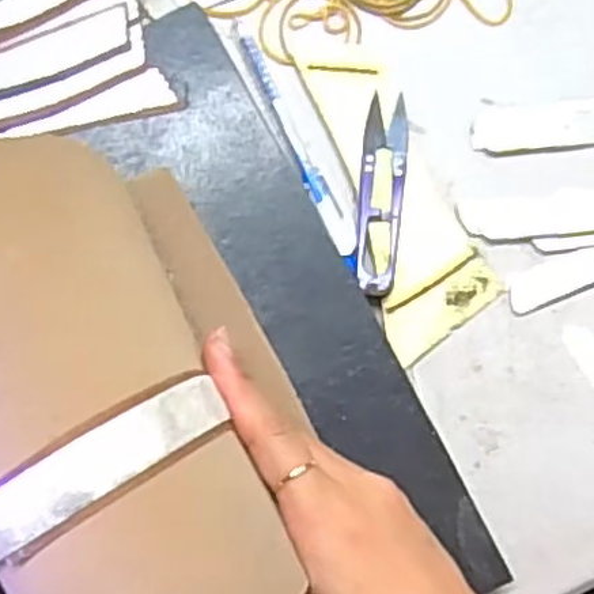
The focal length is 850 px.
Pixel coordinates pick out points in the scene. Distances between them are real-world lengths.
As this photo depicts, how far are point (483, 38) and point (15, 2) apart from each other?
23.3 cm

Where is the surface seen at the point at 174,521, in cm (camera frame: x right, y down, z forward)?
(-3.7, 6.8, 25.8)

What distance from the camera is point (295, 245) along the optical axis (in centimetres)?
39.2

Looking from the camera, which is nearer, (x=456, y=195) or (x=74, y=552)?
(x=74, y=552)

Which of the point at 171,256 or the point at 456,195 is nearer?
the point at 171,256

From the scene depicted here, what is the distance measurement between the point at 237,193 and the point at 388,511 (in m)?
0.162

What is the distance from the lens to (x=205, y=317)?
375mm

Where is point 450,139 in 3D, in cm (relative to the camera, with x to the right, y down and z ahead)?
(7.6, -7.8, 42.0)

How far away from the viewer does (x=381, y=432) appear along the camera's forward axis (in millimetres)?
382

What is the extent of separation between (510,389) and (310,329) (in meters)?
0.104

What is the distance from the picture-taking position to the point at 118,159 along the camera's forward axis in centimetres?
39.5

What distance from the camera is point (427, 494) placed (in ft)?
1.247

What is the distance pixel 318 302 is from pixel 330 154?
0.076 metres

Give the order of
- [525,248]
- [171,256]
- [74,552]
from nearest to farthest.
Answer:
[74,552] < [171,256] < [525,248]

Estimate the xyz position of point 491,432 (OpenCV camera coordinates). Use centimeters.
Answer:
(9.4, 6.5, 40.9)

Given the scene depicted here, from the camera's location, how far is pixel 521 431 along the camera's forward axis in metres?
0.410

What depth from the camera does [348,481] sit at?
0.312 m

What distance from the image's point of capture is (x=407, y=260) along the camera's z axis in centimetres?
40.7

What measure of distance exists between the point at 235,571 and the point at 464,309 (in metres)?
0.193

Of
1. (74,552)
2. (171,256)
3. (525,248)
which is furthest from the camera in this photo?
(525,248)

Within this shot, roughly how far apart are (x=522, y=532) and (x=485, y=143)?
7.44 inches

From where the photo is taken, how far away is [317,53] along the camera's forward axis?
1.381 feet

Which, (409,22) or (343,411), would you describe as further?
(409,22)
